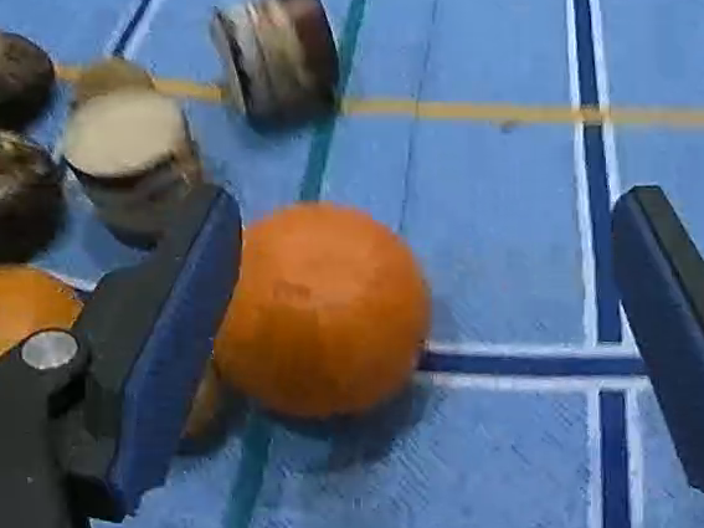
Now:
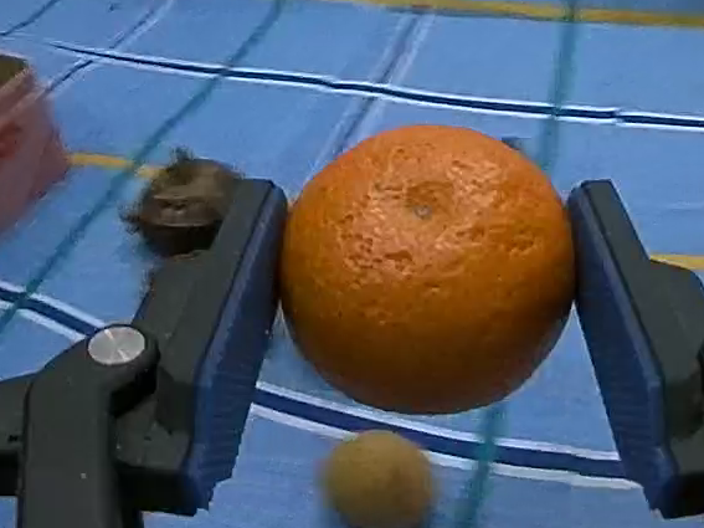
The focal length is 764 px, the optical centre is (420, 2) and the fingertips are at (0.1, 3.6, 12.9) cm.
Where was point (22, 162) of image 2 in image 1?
out of view
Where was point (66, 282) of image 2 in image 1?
out of view
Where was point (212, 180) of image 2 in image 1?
[3, 53]
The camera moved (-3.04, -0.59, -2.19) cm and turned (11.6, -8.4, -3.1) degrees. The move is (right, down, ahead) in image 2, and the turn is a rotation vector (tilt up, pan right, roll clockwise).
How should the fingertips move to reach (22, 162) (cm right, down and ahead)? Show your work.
Same point in image 1: out of view, so can't triangulate
Depth by eye ≈ 26.1 cm
Right of the camera ≈ -15.3 cm
Down from the camera ≈ 6.1 cm
From the fingertips = (right, down, depth) − fingertips = (-15.3, 6.1, 26.1) − (0.1, 3.6, 12.9) = (-15.4, 2.5, 13.2) cm
Between the fingers? no
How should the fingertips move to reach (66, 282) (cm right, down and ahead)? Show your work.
Same point in image 1: out of view, so can't triangulate
Depth by eye ≈ 22.3 cm
Right of the camera ≈ -11.8 cm
Down from the camera ≈ 9.4 cm
From the fingertips = (right, down, depth) − fingertips = (-11.8, 9.4, 22.3) − (0.1, 3.6, 12.9) = (-11.9, 5.8, 9.4) cm
Between the fingers? no
